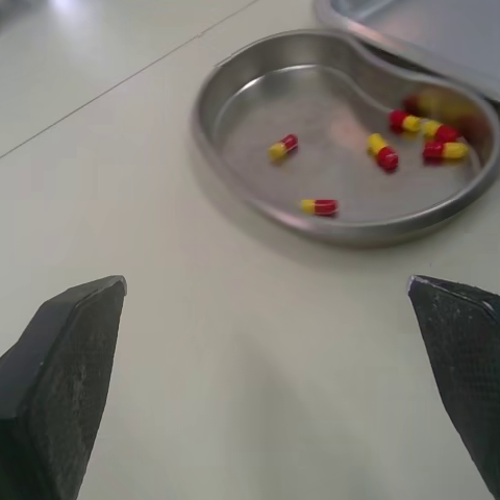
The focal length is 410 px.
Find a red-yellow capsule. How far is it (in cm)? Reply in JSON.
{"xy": [313, 207], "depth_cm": 19.9}
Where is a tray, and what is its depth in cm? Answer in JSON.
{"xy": [313, 85], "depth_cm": 25.5}
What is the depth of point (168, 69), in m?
0.321
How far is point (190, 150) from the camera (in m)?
0.255
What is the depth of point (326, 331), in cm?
16.3
